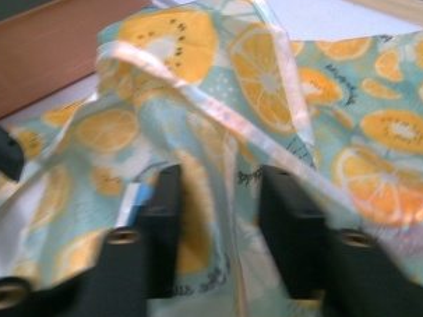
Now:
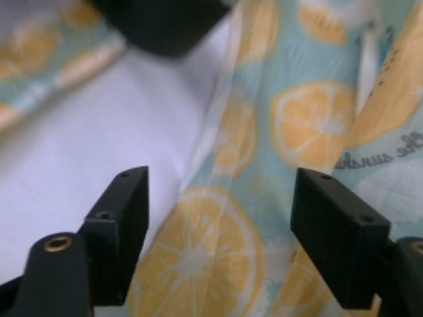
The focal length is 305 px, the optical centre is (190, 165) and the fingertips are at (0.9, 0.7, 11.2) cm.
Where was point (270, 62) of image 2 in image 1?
[58, 221]
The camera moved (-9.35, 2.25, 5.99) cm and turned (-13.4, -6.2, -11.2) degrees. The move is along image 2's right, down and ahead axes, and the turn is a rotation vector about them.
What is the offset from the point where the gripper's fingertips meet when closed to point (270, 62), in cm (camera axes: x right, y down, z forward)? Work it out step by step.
Match in image 1: (58, 221)
Lens distortion: small
Corrected for the turn = (58, 221) rotated by (13.4, 6.2, 11.2) degrees = (95, 126)
Parallax in x = 95 - 270 = -175 px
Pixels from centre = 95 - 190 = -95 px
Depth = (focal length * move right - pixels from centre * move ahead) / parallax = (305 * (-9.35) - (-95) * 5.99) / (-175) = (-2851.75 - (-569.05)) / (-175) = -2282.7 / (-175) = 13.0 cm
Right of the camera = (x - centre x) * depth / focal length = (270 - 190) * 13.0 / 305 = 3.4 cm
Down from the camera = (y - centre y) * depth / focal length = (62 - 165) * 13.0 / 305 = -4.4 cm
Offset = (right, down, depth) - fingertips = (3.4, -4.4, 13.0) - (0.9, 0.7, 11.2) = (2.5, -5.1, 1.8) cm
If I closed now, would that point be between the fingertips? no
